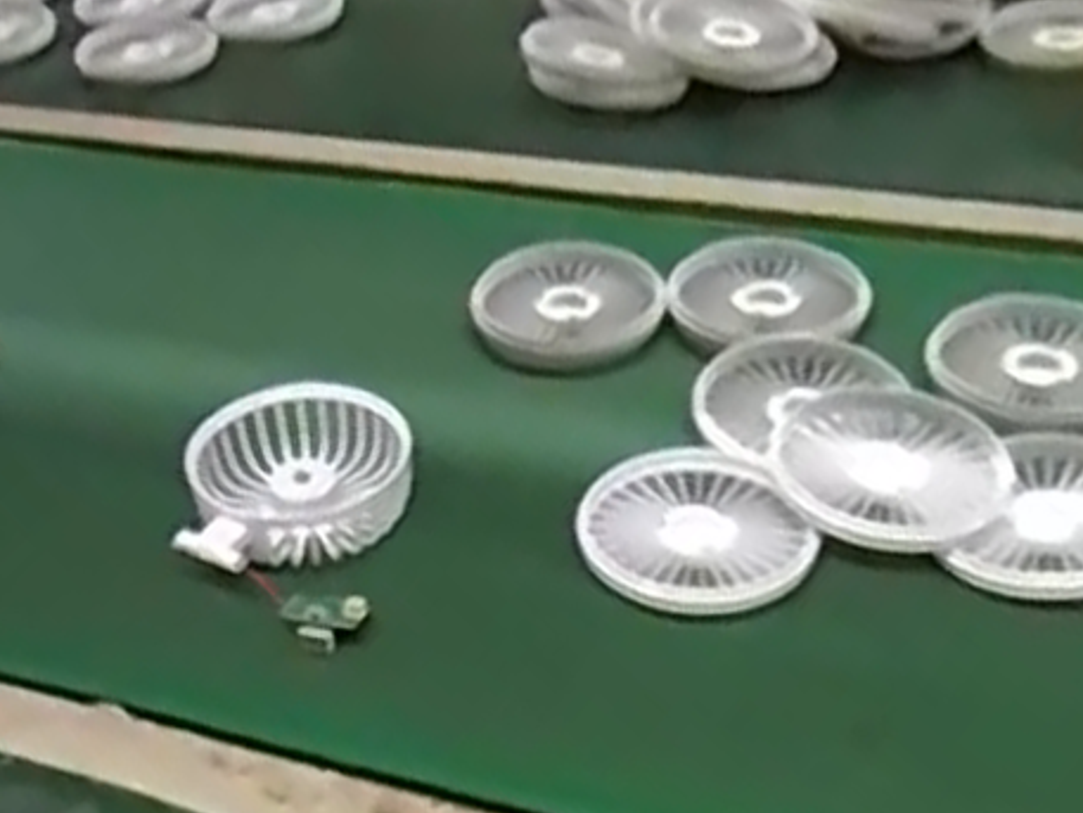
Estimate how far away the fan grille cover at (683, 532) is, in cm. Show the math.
Opposite edges: (574, 537), (821, 537)
True size ≈ 9.5 cm
Size in pixels = 821 - 574 = 247 px
Focal length ≈ 1690 px
Depth = focal length · true size / size in pixels = 1690 · 9.5 / 247 = 65.0 cm
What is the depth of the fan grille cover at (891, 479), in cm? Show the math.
Opposite edges: (770, 472), (1015, 474)
True size ≈ 9.6 cm
Size in pixels = √((1015 - 770)² + (474 - 472)²) = 245 px
Depth = focal length · true size / size in pixels = 1690 · 9.6 / 245 = 66.2 cm
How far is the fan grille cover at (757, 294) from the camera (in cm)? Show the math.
Opposite edges: (666, 299), (869, 281)
True size ≈ 9.6 cm
Size in pixels = √((869 - 666)² + (299 - 281)²) = 204 px
Depth = focal length · true size / size in pixels = 1690 · 9.6 / 204 = 79.5 cm
